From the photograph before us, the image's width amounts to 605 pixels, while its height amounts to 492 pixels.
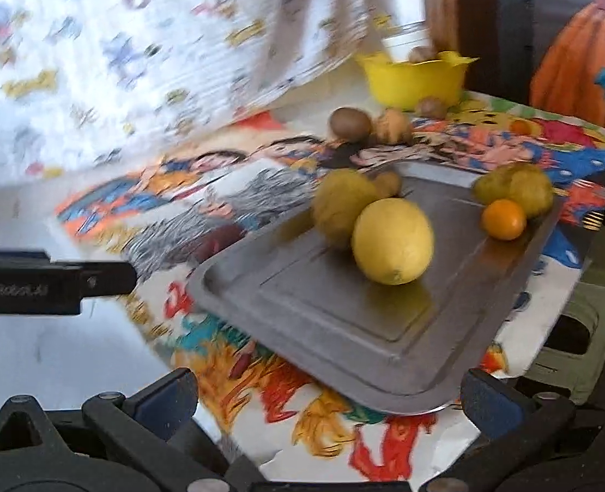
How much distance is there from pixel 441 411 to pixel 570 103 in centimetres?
91.1

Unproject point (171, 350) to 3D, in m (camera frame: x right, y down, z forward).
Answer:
(-0.083, 0.064, 0.242)

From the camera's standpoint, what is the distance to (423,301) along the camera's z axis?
0.255 meters

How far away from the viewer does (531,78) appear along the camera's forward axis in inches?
31.89

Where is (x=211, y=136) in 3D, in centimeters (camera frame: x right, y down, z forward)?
(-14.3, -17.1, 61.2)

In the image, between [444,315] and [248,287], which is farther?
[248,287]

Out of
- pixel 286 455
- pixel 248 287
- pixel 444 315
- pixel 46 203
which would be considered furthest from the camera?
pixel 46 203

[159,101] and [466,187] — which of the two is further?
[159,101]

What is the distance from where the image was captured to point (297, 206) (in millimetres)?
390

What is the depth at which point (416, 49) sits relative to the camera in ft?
1.909

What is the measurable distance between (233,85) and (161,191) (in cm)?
20.0

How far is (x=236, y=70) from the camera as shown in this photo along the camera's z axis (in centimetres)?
54.7

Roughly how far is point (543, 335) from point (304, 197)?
26.6cm

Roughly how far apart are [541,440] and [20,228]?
1.851ft

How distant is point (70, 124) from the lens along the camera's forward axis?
16.66 inches

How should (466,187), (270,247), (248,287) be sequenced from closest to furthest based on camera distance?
(248,287), (270,247), (466,187)

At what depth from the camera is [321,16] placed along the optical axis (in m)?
0.611

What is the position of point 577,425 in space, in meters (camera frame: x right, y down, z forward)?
(0.059, 0.038, 0.067)

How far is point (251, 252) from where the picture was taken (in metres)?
0.318

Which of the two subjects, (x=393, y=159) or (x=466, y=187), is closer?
(x=466, y=187)

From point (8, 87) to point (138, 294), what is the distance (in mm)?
323

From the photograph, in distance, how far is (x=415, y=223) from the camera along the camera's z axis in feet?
0.826

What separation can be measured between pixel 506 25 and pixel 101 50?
0.868 metres
